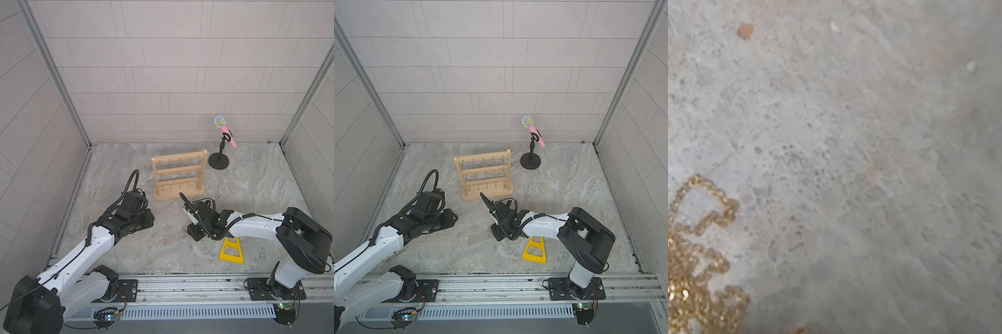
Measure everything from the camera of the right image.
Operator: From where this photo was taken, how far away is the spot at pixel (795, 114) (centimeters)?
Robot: 10.1 centimeters.
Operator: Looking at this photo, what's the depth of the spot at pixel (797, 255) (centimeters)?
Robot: Somewhere near 10.4 centimeters.
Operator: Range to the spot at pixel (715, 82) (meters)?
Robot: Somewhere near 0.101 meters.
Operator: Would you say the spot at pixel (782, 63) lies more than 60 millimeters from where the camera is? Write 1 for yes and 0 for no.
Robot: 1
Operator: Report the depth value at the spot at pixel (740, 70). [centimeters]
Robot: The depth is 10.1 centimeters.
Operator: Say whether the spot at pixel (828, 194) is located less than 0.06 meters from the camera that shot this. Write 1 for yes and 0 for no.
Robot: 0
